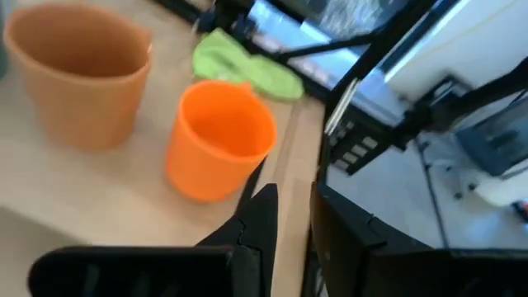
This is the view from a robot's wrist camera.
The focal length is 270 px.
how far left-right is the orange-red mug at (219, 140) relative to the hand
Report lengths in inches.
Looks like 2.4 in left.
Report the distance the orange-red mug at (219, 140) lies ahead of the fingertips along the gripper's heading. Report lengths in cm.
Close to 17.7 cm.
